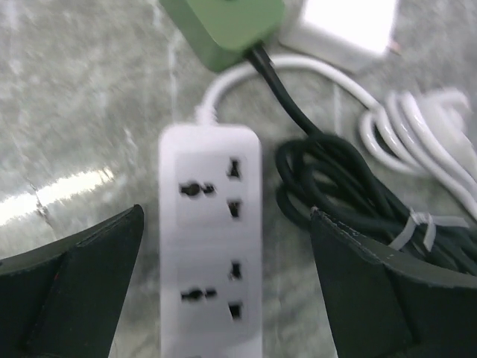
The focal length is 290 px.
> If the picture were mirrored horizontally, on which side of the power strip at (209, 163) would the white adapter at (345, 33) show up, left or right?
Left
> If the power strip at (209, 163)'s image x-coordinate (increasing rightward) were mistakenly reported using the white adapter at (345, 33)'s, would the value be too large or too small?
Too large
